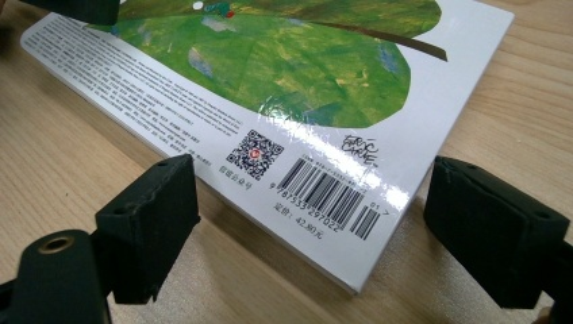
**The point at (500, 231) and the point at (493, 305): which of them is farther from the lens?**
the point at (493, 305)

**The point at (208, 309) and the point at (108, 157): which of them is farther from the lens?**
the point at (108, 157)

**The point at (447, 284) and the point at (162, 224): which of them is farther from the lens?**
the point at (447, 284)

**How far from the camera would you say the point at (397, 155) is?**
approximately 3.4 inches

